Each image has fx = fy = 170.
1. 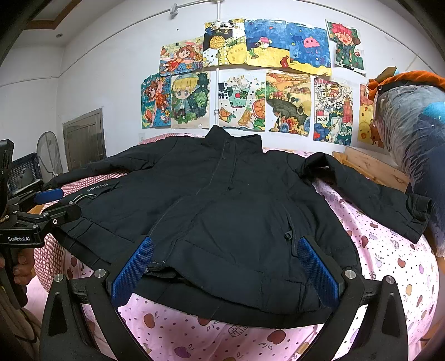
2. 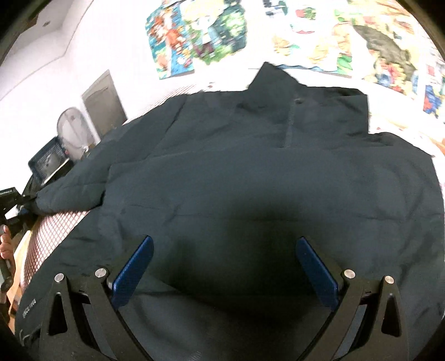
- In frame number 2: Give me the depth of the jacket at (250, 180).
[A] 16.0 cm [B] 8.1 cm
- [A]
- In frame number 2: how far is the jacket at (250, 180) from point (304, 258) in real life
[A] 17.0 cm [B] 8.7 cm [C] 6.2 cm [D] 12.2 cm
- [B]
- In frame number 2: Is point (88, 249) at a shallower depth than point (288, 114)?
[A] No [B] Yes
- [B]
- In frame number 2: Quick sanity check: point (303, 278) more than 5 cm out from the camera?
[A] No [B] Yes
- [B]
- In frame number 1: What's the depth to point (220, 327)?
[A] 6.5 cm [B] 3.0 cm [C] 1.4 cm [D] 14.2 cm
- [D]
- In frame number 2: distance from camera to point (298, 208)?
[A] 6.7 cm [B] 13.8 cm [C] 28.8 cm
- [B]
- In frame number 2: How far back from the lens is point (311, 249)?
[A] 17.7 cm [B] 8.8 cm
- [B]
